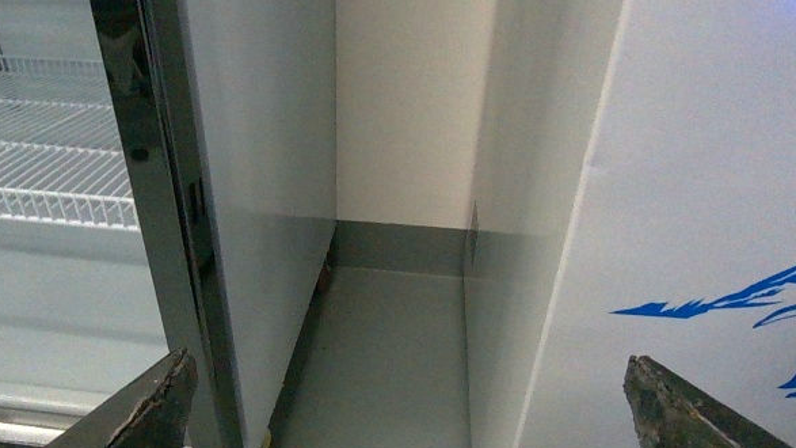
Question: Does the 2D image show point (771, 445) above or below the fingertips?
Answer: Point (771, 445) appears below the fingertips in the 2D image.

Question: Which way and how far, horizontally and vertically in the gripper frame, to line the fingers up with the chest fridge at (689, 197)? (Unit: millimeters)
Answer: Shift 163mm right and 44mm down.

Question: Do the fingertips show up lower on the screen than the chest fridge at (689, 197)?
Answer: Yes.

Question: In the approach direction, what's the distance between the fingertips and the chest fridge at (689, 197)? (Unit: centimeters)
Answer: 18.1cm more.

